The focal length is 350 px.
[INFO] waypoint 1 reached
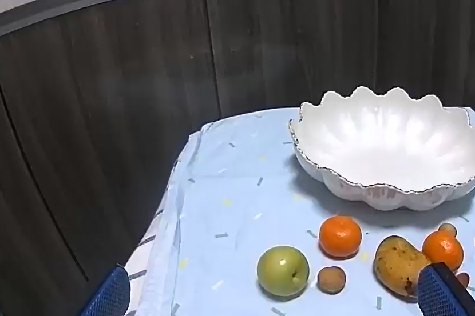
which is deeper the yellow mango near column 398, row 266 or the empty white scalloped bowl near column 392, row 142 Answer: The empty white scalloped bowl.
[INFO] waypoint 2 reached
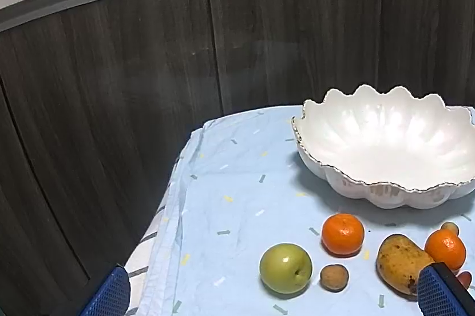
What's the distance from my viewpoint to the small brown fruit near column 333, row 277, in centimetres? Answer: 31.2 centimeters.
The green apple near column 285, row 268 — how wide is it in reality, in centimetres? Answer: 4.9 centimeters.
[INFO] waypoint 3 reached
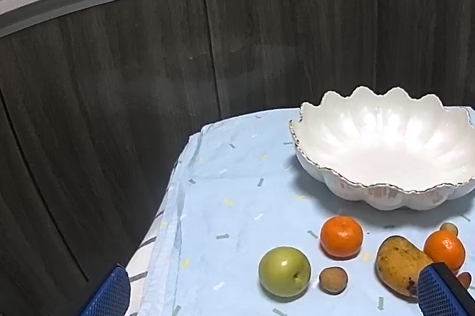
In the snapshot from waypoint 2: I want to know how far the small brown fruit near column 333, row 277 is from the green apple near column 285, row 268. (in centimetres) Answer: 4.9 centimeters.
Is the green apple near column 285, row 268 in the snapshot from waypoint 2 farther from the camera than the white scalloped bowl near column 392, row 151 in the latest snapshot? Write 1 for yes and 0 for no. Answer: 0
